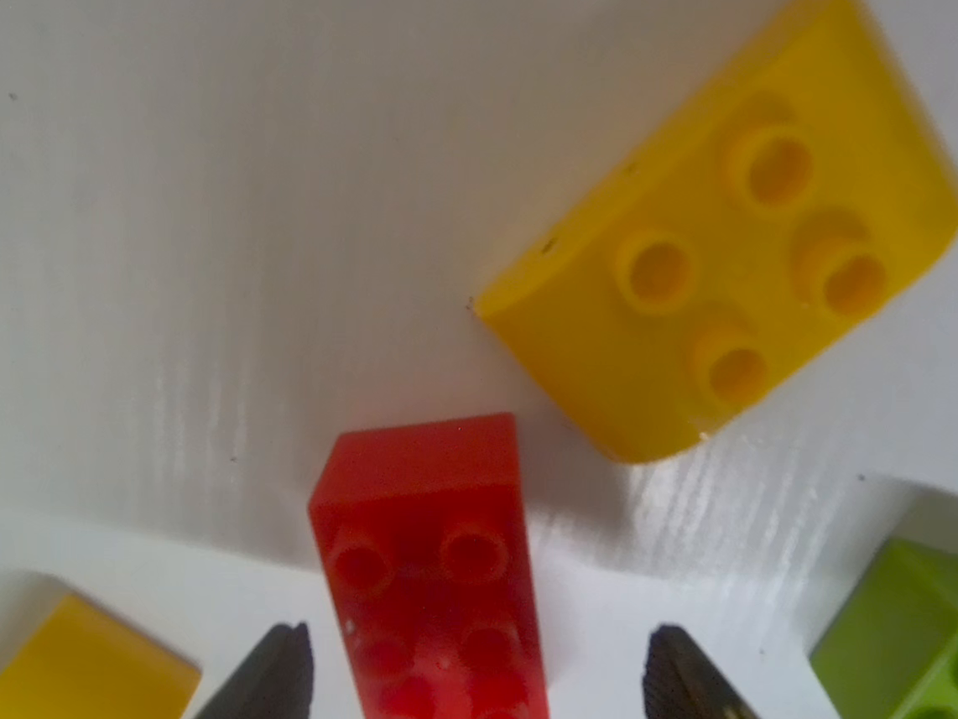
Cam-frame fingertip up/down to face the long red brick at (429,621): Up
